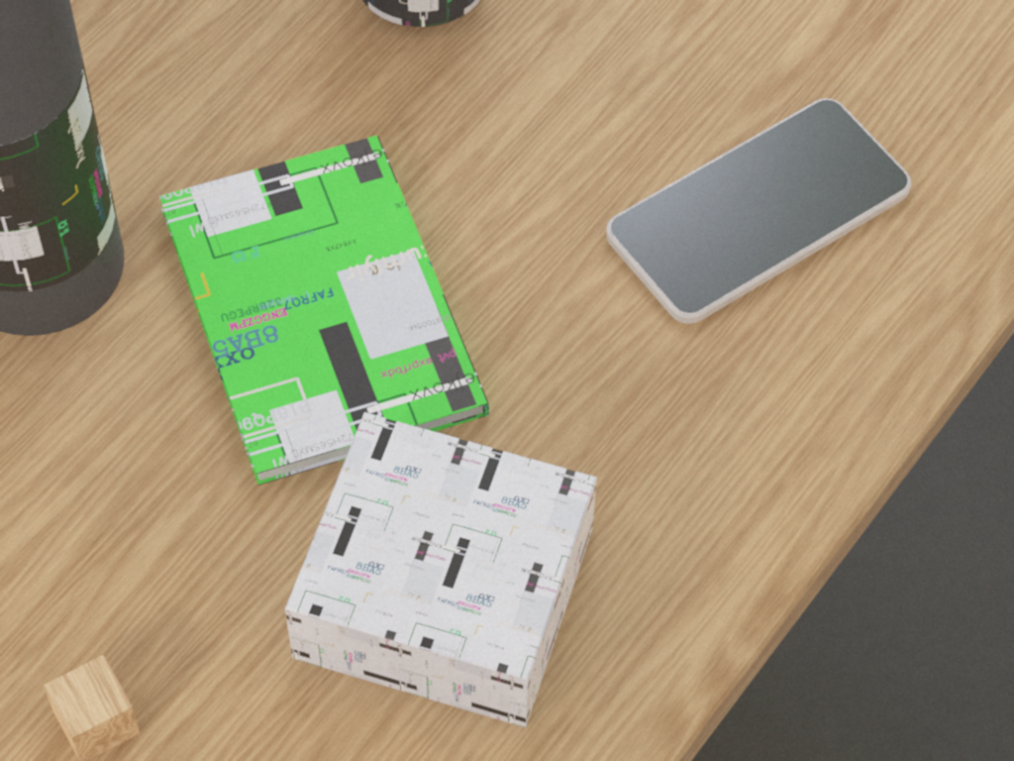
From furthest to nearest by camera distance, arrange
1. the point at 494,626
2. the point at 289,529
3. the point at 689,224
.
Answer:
the point at 689,224 → the point at 289,529 → the point at 494,626

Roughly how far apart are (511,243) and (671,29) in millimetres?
165

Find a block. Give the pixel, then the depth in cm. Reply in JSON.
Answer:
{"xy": [92, 708], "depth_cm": 108.1}

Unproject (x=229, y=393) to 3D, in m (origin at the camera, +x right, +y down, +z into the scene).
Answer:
(-0.135, 0.006, 1.186)

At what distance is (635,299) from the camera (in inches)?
48.51

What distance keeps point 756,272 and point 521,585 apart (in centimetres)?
23.5

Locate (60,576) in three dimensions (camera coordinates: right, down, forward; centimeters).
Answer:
(-20.9, 9.2, 114.8)

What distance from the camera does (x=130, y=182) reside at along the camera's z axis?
49.86 inches

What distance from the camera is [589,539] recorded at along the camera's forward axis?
116.1 centimetres

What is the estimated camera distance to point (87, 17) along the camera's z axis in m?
1.323

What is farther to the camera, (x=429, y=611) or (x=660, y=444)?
(x=660, y=444)

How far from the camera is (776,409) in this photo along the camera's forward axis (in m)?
1.199

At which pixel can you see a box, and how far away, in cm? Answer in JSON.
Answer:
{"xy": [442, 569], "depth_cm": 109.3}

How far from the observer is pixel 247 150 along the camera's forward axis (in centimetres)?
127.8

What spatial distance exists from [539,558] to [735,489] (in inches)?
5.01

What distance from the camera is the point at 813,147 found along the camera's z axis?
4.176 ft

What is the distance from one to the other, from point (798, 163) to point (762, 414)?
0.148 metres

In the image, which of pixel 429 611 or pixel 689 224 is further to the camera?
pixel 689 224

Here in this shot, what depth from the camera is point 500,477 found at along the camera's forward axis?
3.666ft
